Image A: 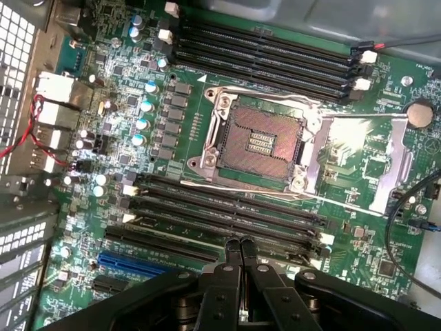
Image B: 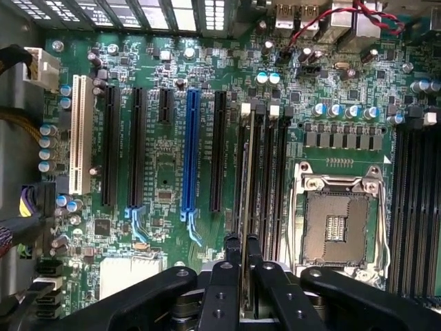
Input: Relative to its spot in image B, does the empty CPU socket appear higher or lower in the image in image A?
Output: Higher.
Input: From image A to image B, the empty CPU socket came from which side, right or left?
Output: Left.
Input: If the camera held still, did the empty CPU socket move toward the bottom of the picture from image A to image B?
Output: Yes.
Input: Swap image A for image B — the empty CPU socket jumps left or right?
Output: Right.
